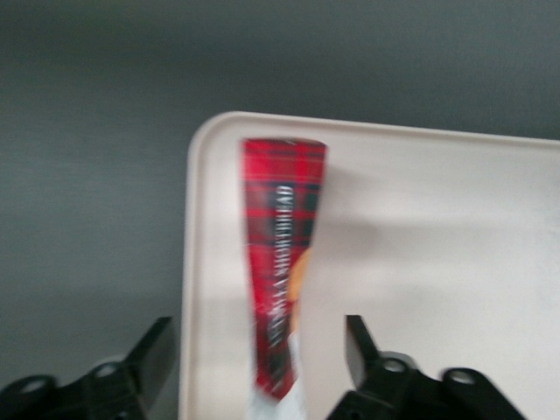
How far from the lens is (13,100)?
238mm

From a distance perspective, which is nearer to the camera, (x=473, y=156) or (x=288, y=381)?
(x=288, y=381)

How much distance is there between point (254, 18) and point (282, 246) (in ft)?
0.637

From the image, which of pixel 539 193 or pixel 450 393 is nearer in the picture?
pixel 450 393

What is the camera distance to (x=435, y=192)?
0.282 meters

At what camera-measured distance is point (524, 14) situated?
0.919ft

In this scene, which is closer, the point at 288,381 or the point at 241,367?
the point at 288,381

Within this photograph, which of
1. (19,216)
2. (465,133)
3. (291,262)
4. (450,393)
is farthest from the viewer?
(465,133)

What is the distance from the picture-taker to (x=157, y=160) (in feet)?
0.830

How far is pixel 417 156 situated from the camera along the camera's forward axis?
27.8 cm

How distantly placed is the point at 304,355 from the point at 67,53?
290mm

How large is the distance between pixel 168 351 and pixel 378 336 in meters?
0.198

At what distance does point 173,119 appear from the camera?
0.252m

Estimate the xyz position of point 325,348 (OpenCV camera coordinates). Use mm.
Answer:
(35, 111, 281)

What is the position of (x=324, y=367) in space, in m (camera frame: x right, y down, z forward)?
(0.035, 0.127, 0.282)

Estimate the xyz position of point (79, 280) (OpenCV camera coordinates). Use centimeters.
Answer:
(-15.2, 4.9, 25.2)

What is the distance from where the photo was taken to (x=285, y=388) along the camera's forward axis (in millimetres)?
157

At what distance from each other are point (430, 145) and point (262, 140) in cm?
18.7

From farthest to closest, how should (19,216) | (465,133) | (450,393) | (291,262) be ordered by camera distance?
(465,133) → (19,216) → (291,262) → (450,393)

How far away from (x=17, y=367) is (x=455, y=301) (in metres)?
0.351

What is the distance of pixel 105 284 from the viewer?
0.255 m

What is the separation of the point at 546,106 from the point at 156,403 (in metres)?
0.407

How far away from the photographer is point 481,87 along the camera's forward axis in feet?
0.920
